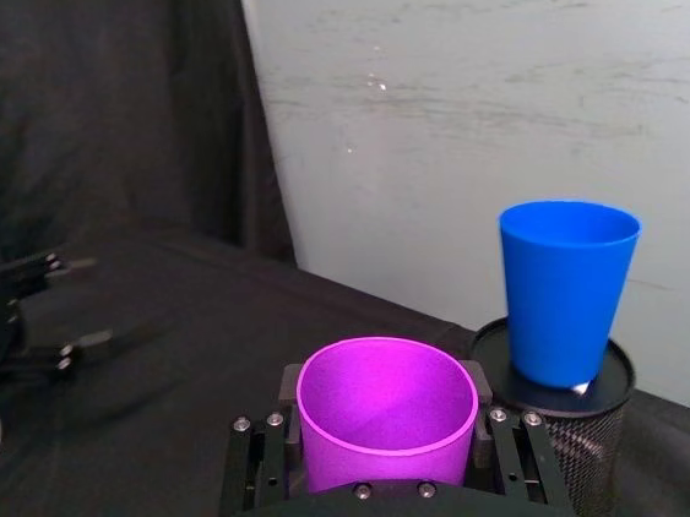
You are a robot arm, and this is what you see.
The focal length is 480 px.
What's the camera depth reading for the blue cup at 566,248, in meters?
0.204 meters
What's the real length of the blue cup at 566,248, longest dimension, in meters?
0.095 meters
i need the depth for the purple cup at 387,403
Report lengths in meters.
0.167 meters
